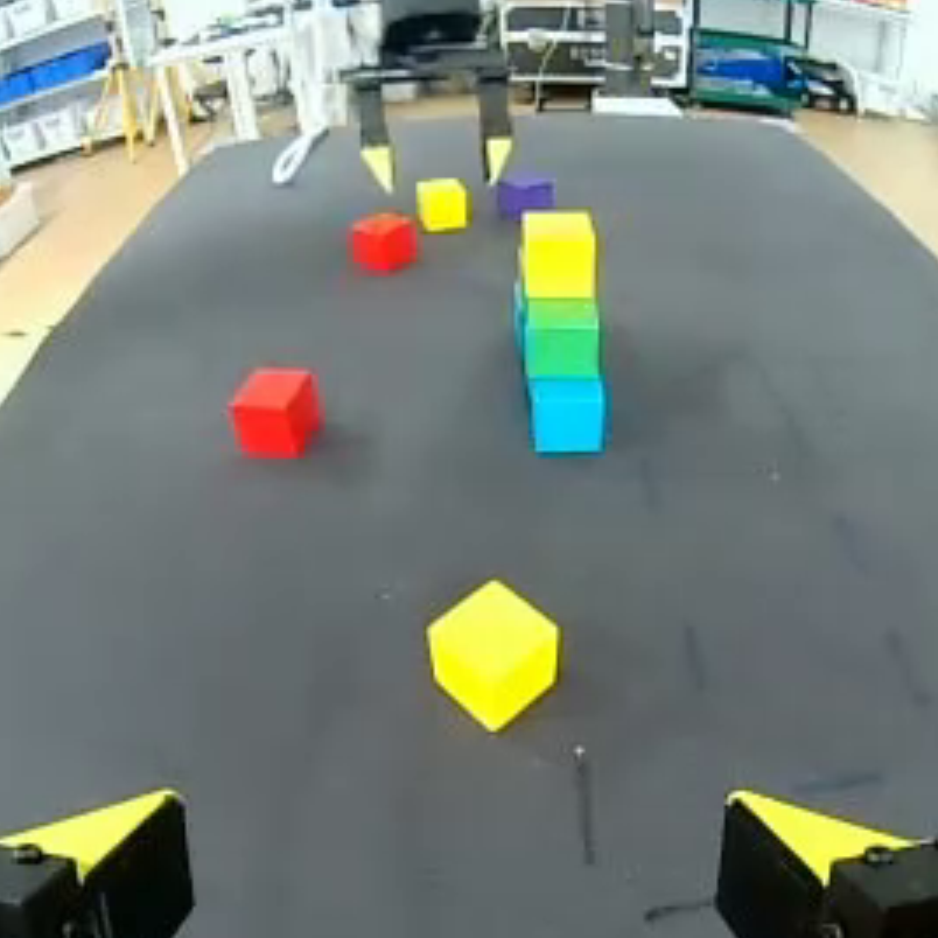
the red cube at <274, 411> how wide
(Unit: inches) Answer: 1.6 inches
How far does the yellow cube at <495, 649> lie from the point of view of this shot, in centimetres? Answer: 22.4 centimetres
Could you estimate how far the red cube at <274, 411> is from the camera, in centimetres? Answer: 32.0 centimetres
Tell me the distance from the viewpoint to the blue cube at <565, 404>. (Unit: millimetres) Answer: 315 millimetres
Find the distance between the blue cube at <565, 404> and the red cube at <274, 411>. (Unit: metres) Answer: 0.129 metres
